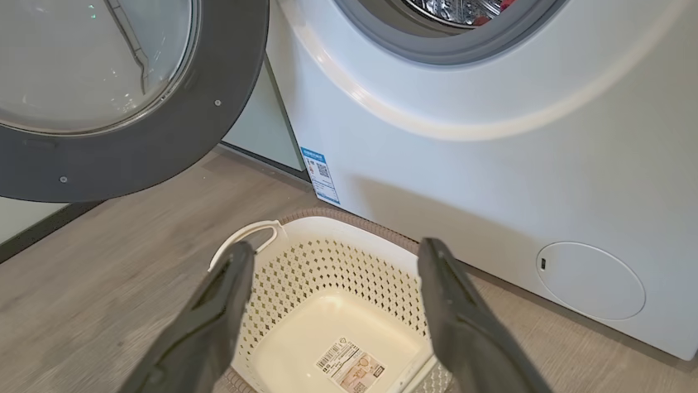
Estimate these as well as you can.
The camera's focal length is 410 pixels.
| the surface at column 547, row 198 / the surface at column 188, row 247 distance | 27.1 inches |
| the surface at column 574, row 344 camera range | 19.9 inches |
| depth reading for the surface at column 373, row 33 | 19.1 inches |
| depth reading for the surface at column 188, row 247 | 33.1 inches |
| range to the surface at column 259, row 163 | 41.7 inches |
